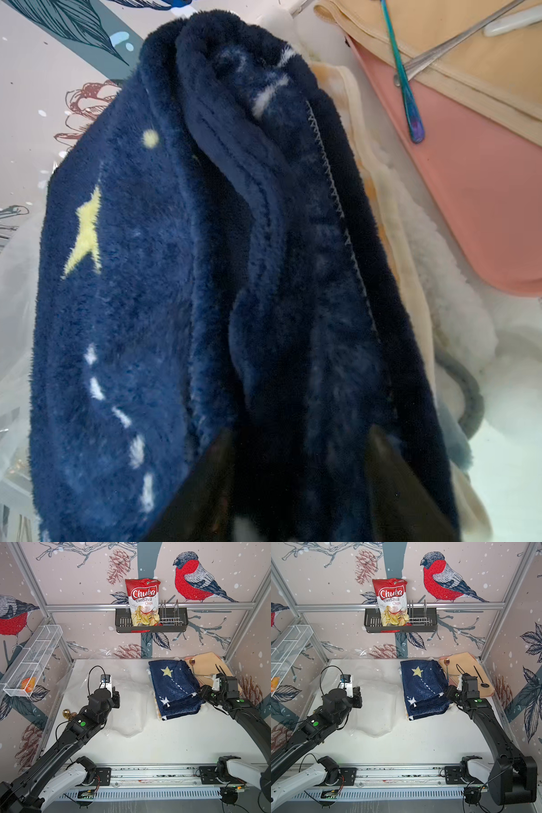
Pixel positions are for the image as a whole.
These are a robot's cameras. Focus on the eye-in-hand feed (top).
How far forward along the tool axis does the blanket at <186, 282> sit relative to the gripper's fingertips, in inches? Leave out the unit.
2.4
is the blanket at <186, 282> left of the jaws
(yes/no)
Yes.
